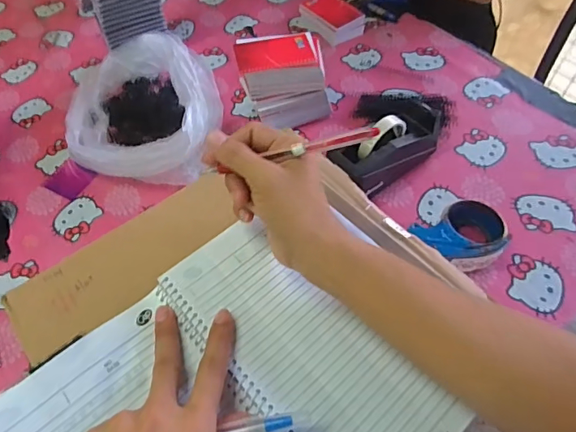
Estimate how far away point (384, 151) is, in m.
0.713
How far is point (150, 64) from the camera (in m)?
0.805
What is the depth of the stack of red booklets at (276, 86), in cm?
84.2
